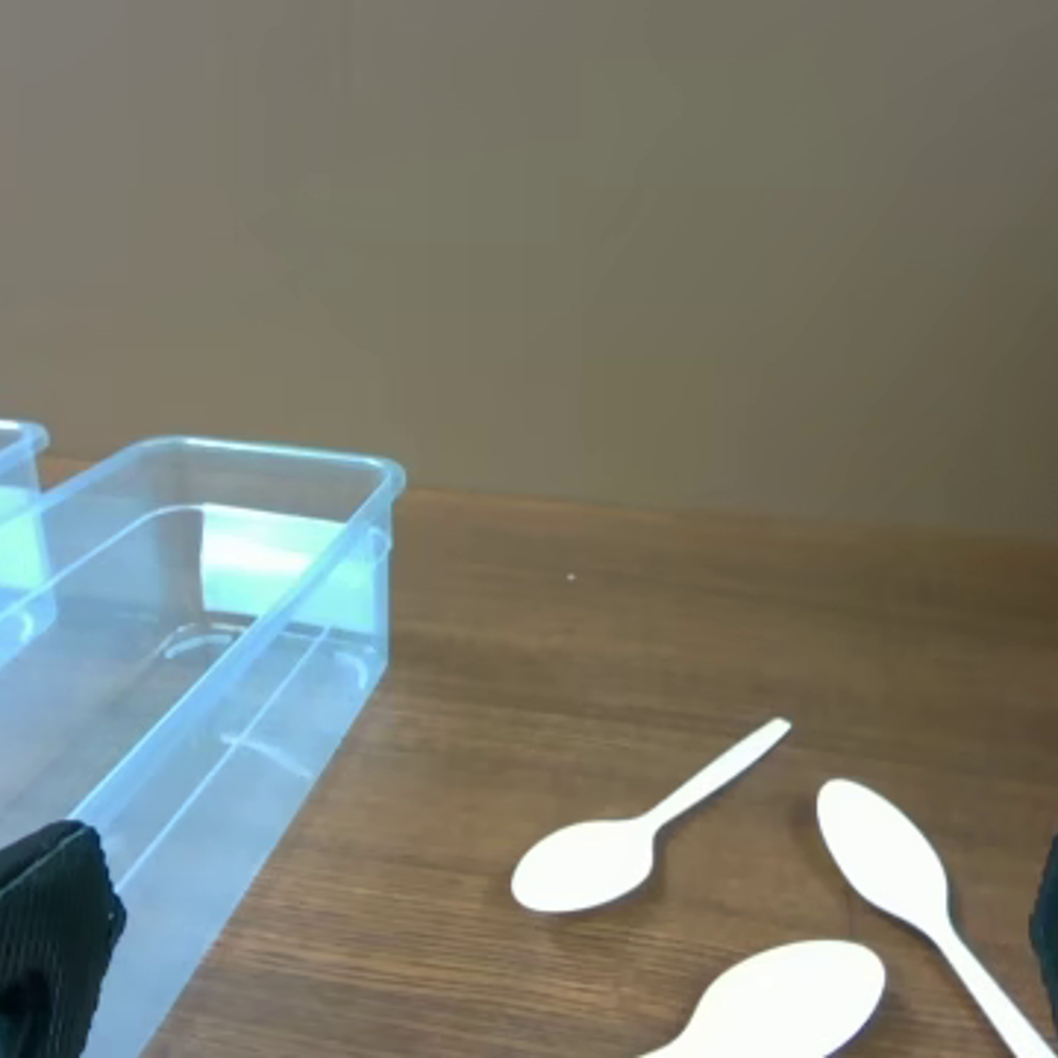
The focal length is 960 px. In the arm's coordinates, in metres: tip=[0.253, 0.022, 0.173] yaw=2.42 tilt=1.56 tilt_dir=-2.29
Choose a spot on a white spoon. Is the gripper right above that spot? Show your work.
White spoon: at (586, 865)
Going straight down, the gripper lands: below the picture
Gap right in the picture ≈ 0.012 m
Gap up in the picture ≈ 0.183 m
Picture right, in the arm's axes = (cos(yaw), sin(yaw)) = (cos(2.42), sin(2.42)) = (-0.751, 0.661)
Picture up, in the arm's axes = (-sin(yaw), cos(yaw)) = (-0.661, -0.751)
Move = gap right × picture right + gap up × picture up = 0.012 × (-0.751, 0.661) + 0.183 × (-0.661, -0.751) = (-0.130, -0.130) m
Goal = tip + move = (0.253, 0.022) + (-0.130, -0.130) = (0.123, -0.108) m
Length of the move = √((-0.130)² + (-0.130)²) = 0.184 m
Lined up (within 0.02 m)? 0.184 ≥ 0.02, so no
